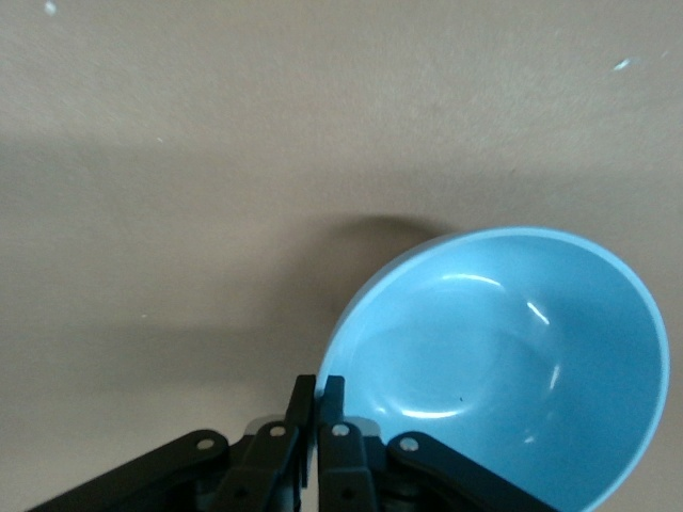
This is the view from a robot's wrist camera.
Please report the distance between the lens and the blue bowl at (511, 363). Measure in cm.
Approx. 18.7 cm.

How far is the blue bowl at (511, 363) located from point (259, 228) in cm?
Approx. 12.9 cm.

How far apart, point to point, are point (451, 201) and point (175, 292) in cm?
Approx. 13.4 cm.

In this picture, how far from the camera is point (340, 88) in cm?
Approx. 17.3 cm.

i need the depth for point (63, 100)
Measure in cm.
Approx. 16.0 cm.

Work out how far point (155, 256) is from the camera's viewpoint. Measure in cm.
Approx. 18.1 cm.

